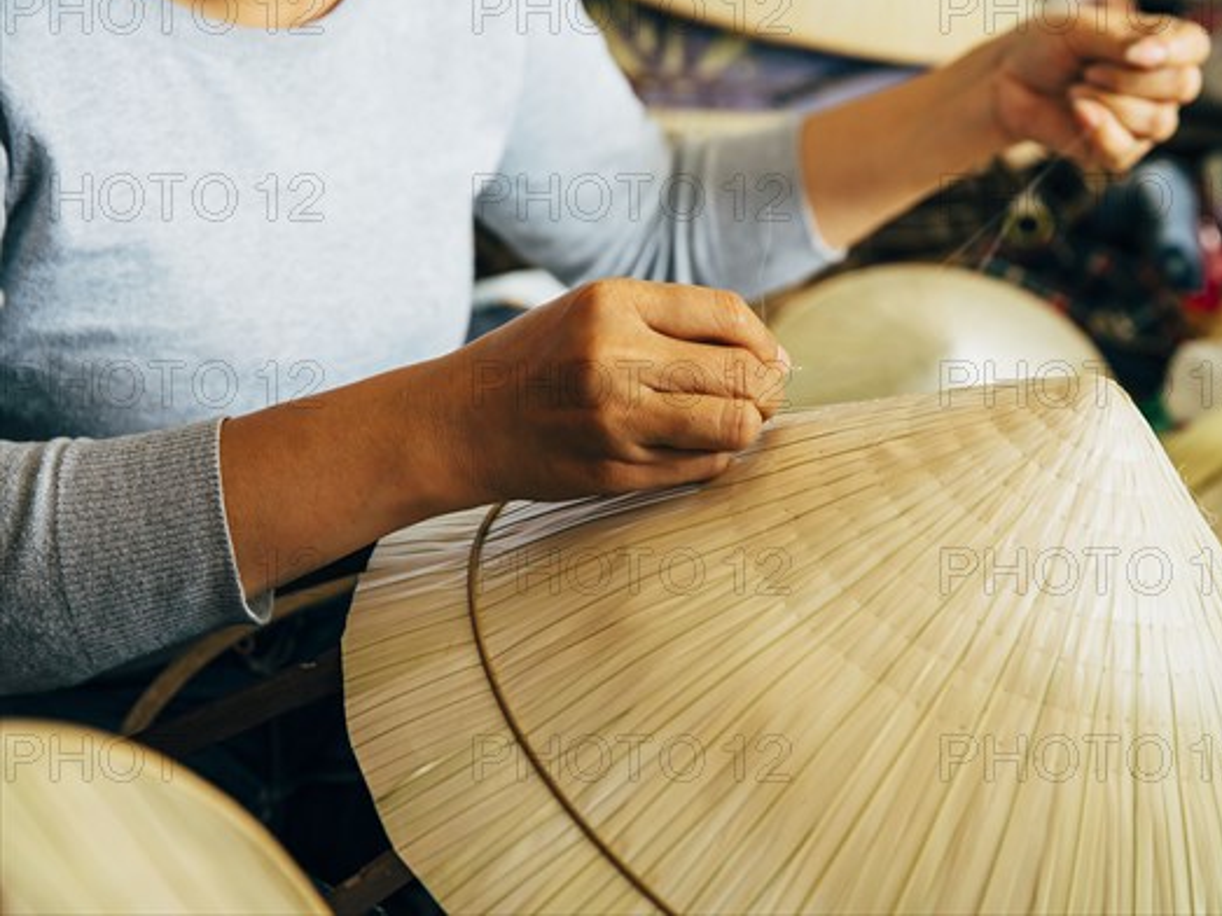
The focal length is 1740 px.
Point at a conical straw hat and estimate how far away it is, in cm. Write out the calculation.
Location: (921, 335)
Opposite edges: (779, 337), (1089, 339)
Size in pixels = √((1089 - 779)² + (339 - 337)²) = 310 px
Actual size ≈ 26.0 cm
Depth = focal length × actual size / size in pixels = 1740 × 26.0 / 310 = 145.9 cm
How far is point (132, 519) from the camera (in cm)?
83.1
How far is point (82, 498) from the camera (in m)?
0.83
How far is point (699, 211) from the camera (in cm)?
132.3
